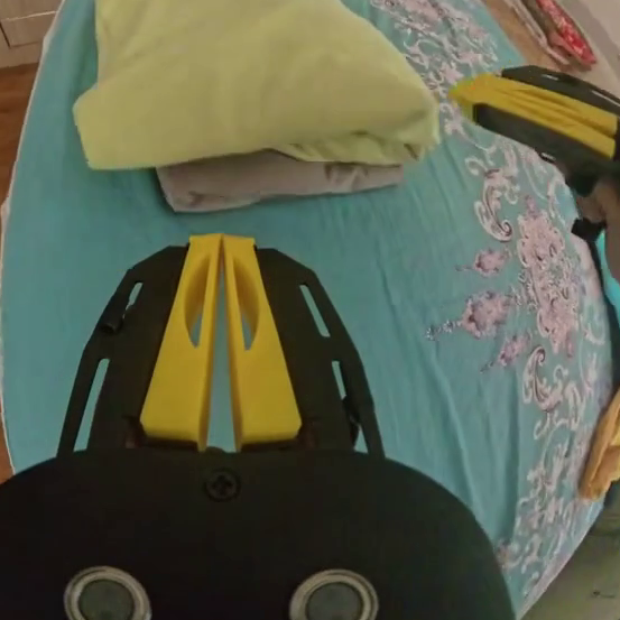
I'd like to know the distance between the spot at (427, 65) and the spot at (233, 203).
1. 389 millimeters
2. 778 millimeters
1
Check whether the distance from the camera to the spot at (84, 193) is below 300 millimeters.
1. No
2. Yes
2
Less than 200 millimeters between the lens and the spot at (283, 371)?
1. No
2. Yes
2
